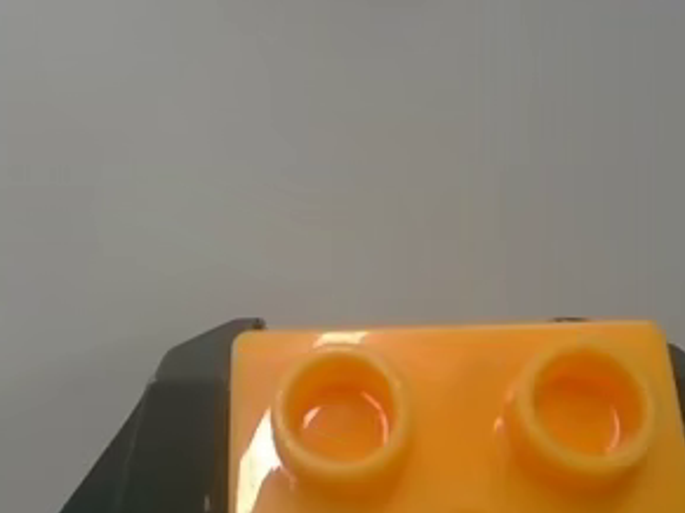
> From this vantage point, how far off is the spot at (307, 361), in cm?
Estimated at 7.0 cm.
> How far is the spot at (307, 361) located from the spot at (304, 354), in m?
My estimate is 0.003 m.
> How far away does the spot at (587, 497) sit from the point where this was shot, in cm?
Looks like 6.7 cm.
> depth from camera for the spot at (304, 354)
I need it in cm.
7.3 cm.
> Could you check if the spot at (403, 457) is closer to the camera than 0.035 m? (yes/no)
No
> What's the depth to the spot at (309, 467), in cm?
It's roughly 6.6 cm from the lens.
